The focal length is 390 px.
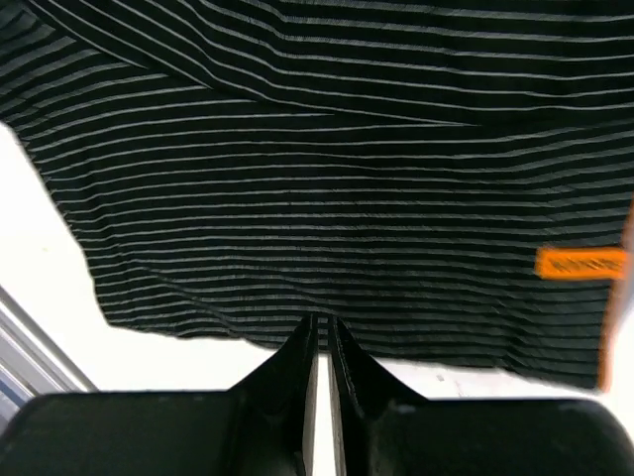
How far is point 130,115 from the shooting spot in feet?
0.47

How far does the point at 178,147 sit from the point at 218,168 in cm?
1.7

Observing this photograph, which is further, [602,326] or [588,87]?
[602,326]

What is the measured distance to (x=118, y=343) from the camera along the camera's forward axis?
0.22 m

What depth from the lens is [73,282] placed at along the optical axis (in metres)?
0.20

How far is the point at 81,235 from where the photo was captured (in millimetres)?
179

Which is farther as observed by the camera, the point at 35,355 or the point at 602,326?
the point at 35,355

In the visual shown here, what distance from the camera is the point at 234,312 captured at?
0.18 m

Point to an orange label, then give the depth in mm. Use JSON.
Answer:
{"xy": [583, 262], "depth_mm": 134}

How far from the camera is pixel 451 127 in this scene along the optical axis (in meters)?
0.12

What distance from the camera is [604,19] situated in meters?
0.10

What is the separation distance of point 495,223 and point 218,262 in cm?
11.3

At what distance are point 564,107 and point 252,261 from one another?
0.12 meters

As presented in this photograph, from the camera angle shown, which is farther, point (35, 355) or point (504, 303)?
point (35, 355)

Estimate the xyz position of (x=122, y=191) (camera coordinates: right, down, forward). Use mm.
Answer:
(-84, -22, 161)

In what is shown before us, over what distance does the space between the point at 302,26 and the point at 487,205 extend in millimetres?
84

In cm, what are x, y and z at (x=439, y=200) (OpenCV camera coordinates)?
(4.0, -1.5, 13.7)

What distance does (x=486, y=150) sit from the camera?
0.410 ft
